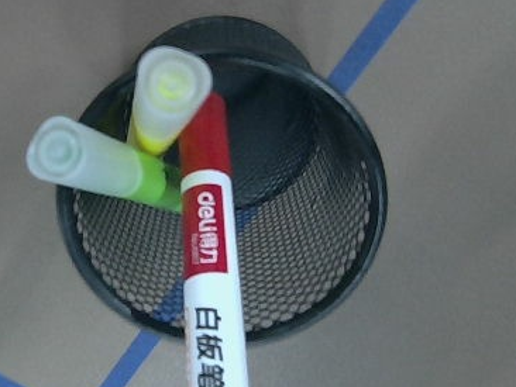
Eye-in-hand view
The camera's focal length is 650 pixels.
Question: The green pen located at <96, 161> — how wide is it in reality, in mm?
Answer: 14 mm.

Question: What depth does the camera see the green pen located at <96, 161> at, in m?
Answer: 0.157 m.

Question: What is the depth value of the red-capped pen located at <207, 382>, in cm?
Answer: 14.9 cm.

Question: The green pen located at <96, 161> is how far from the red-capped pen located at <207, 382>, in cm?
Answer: 5.8 cm.

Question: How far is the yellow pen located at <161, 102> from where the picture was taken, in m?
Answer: 0.155 m.

